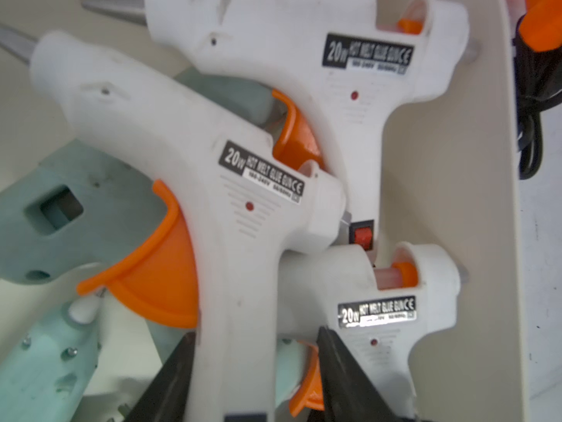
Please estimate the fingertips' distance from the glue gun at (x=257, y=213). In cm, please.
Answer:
5.2 cm
